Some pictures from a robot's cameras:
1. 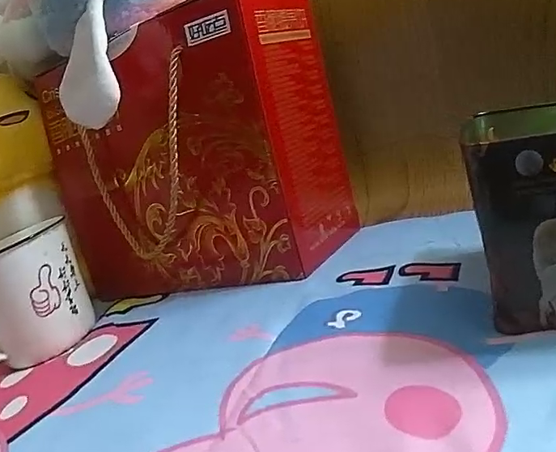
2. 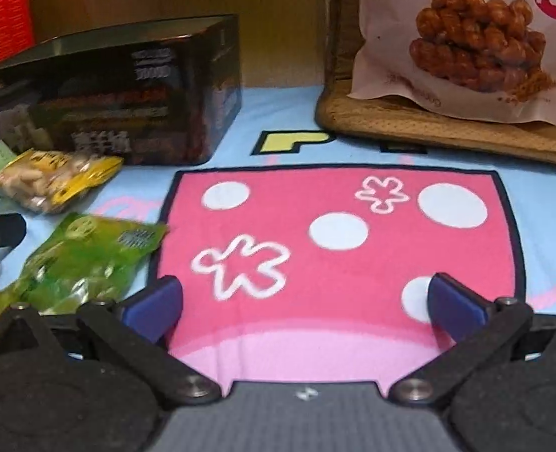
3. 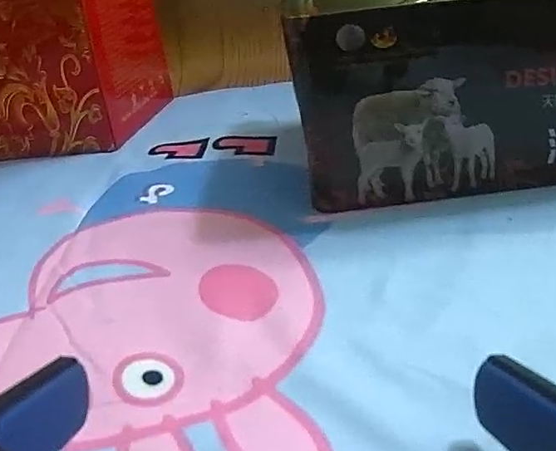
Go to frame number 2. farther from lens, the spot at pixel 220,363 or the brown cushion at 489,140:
the brown cushion at 489,140
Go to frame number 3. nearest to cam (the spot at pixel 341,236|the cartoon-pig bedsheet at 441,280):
the cartoon-pig bedsheet at 441,280
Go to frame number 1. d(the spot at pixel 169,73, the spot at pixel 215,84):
3.8 cm
